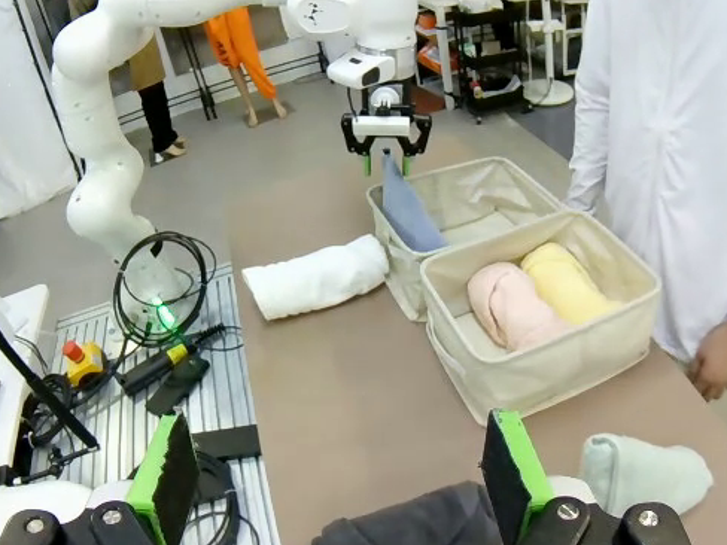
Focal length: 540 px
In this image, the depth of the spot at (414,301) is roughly 842 millimetres.
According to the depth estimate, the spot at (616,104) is 750 millimetres from the camera.
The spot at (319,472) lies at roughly 677 millimetres from the camera.
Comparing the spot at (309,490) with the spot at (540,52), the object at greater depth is the spot at (540,52).
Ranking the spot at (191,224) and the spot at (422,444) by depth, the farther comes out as the spot at (191,224).
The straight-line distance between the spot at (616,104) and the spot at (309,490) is 717 millimetres.
